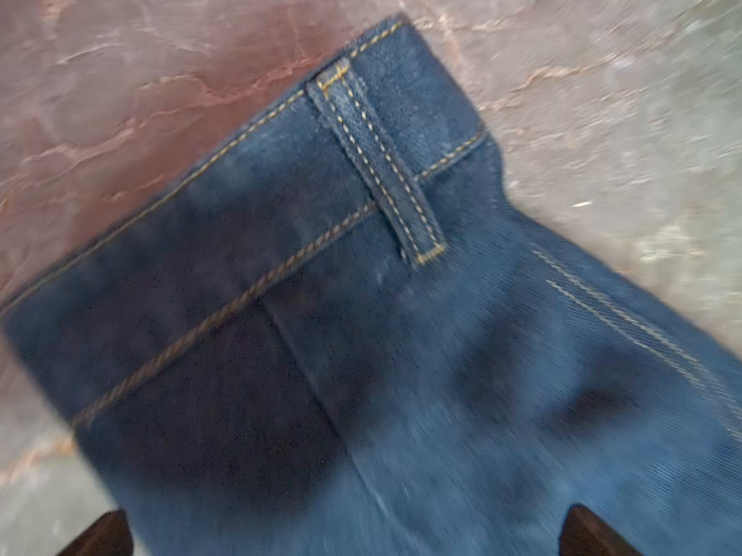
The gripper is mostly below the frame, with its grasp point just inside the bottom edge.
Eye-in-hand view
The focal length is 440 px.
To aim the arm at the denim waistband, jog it 0 mm to the left and 54 mm up.
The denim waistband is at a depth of 170 mm.
